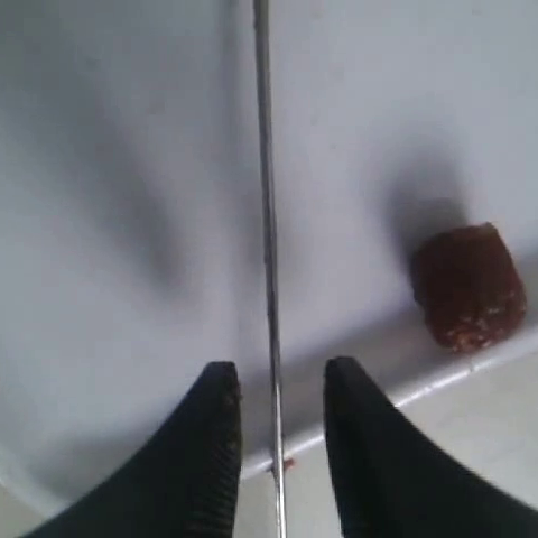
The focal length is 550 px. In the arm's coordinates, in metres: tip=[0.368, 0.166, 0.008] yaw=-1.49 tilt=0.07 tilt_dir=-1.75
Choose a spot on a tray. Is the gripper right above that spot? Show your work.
Tray: at (89, 268)
Going straight down, the gripper lands at: (272, 350)
Error right in the picture ≈ -0.042 m
Error up in the picture ≈ 0.022 m
Picture right, in the arm's axes = (cos(yaw), sin(yaw)) = (cos(-1.49), sin(-1.49)) = (0.081, -0.997)
Picture up, in the arm's axes = (-sin(yaw), cos(yaw)) = (0.997, 0.081)
Move = error right · picture right + error up · picture up = -0.042 · (0.081, -0.997) + 0.022 · (0.997, 0.081) = (0.019, 0.044) m
Target = tip + move = (0.368, 0.166) + (0.019, 0.044) = (0.387, 0.210) m
Length of the move = √(0.019² + 0.044²) = 0.048 m
Lined up (within 0.02 m)? 0.048 ≥ 0.02, so no
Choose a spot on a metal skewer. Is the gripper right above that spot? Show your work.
Metal skewer: at (276, 423)
Going straight down, the gripper lands at: (272, 350)
Error right in the picture ≈ 0.002 m
Error up in the picture ≈ -0.017 m
Picture right, in the arm's axes = (cos(yaw), sin(yaw)) = (cos(-1.49), sin(-1.49)) = (0.081, -0.997)
Picture up, in the arm's axes = (-sin(yaw), cos(yaw)) = (0.997, 0.081)
Move = error right · picture right + error up · picture up = 0.002 · (0.081, -0.997) + (-0.017) · (0.997, 0.081) = (-0.017, -0.003) m
Target = tip + move = (0.368, 0.166) + (-0.017, -0.003) = (0.351, 0.163) m
Length of the move = √((-0.017)² + (-0.003)²) = 0.017 m
Lined up (within 0.02 m)? 0.017 < 0.02, so yes
